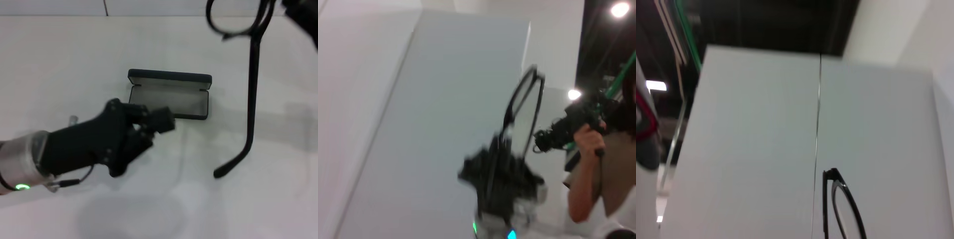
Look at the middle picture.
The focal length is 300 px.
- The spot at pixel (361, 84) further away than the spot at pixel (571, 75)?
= no
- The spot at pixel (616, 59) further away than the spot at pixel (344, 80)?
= yes
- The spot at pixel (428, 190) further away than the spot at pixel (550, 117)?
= no
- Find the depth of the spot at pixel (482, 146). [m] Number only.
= 0.832
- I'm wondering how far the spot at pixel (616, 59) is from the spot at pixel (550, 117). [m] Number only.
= 2.893
